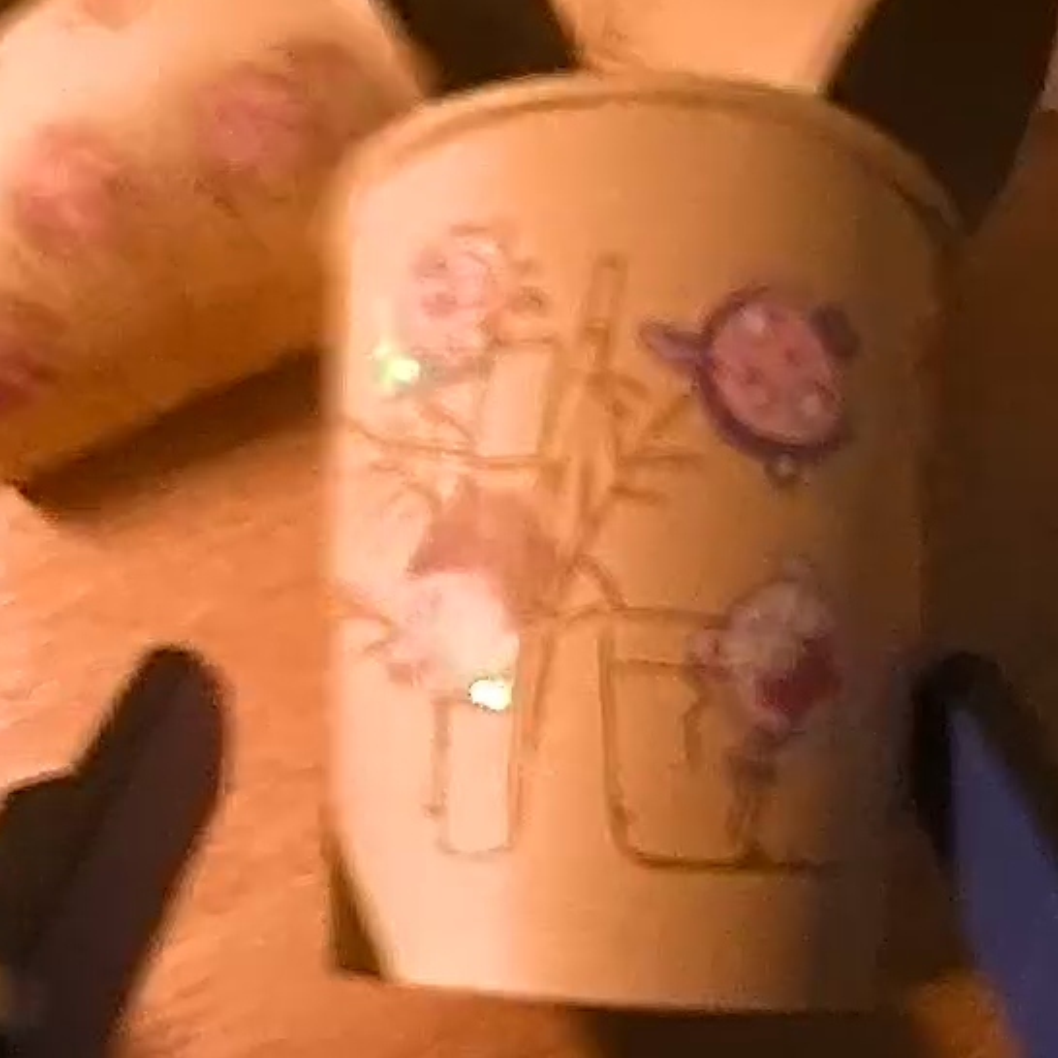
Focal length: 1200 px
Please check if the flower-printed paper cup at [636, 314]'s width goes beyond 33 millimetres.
yes

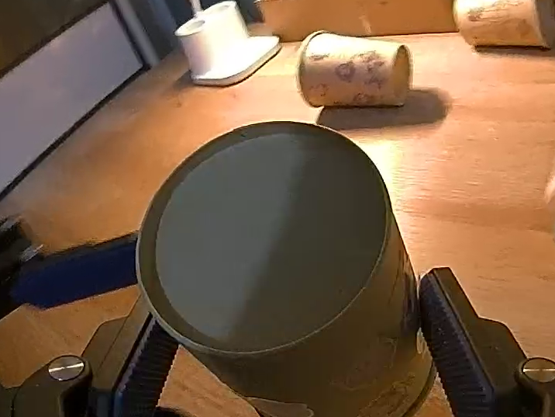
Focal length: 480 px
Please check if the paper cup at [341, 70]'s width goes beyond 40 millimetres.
yes

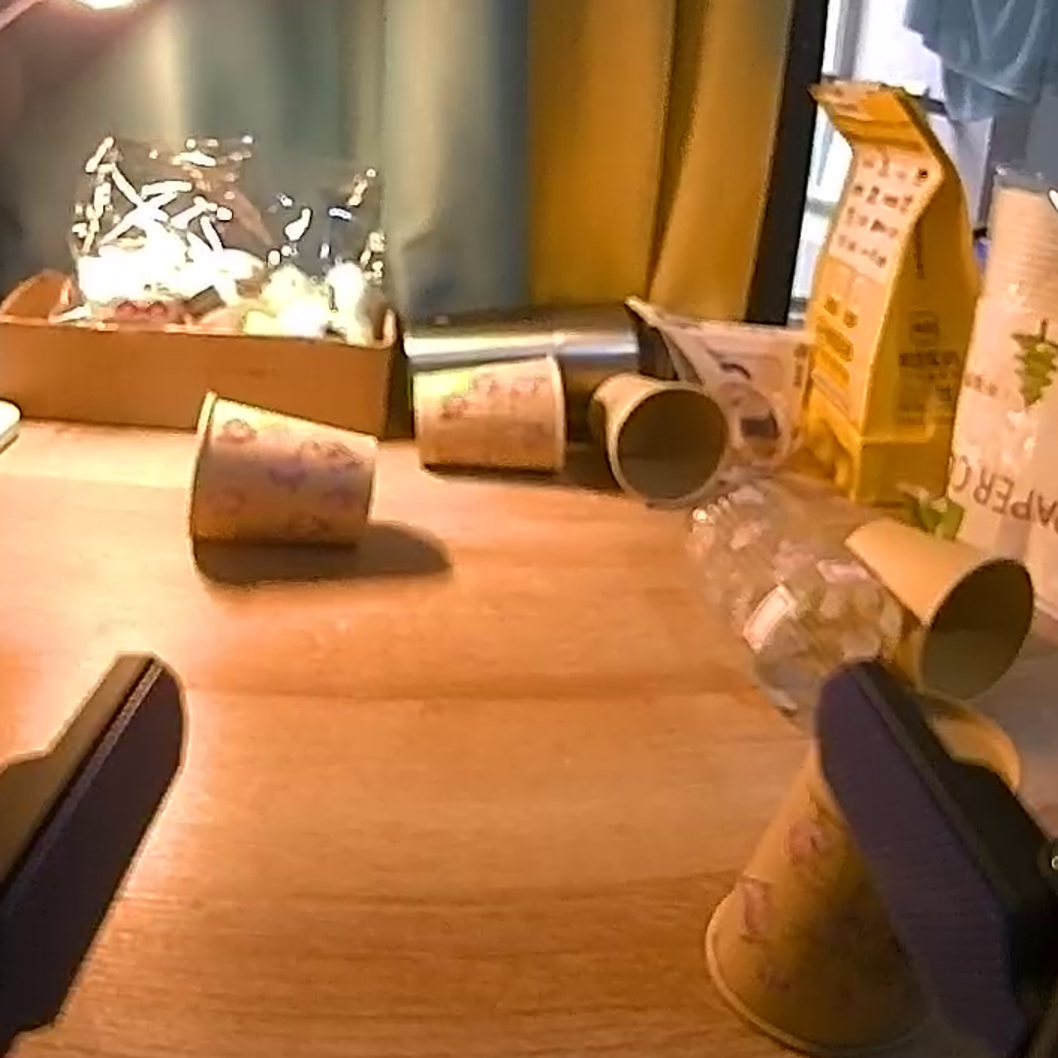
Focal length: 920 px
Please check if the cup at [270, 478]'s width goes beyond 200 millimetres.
no

